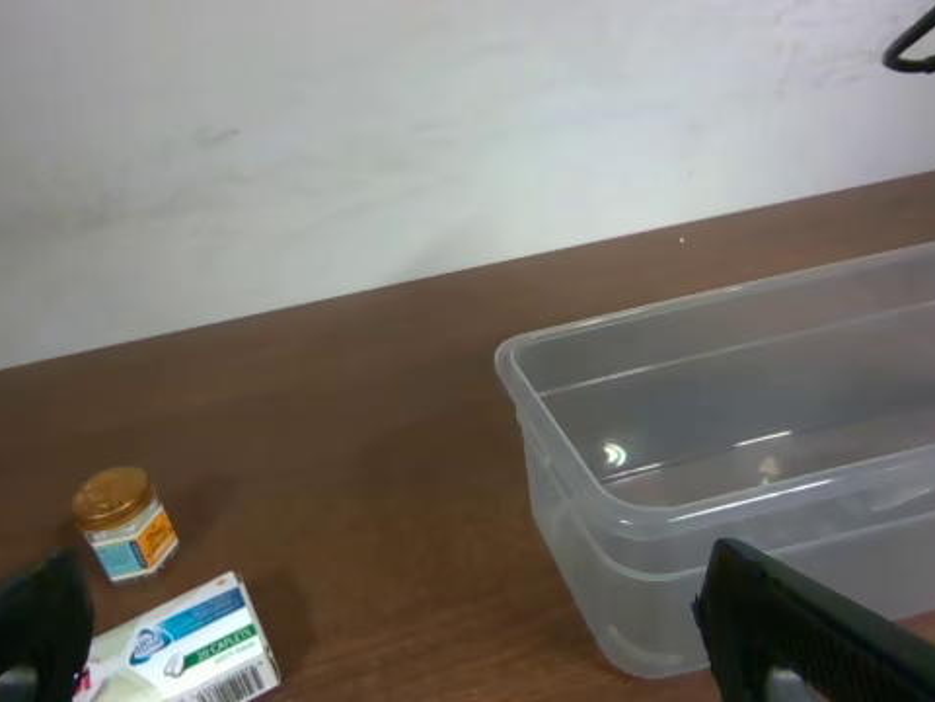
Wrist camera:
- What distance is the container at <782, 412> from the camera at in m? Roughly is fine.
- ~0.35 m
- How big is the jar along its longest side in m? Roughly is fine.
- ~0.06 m
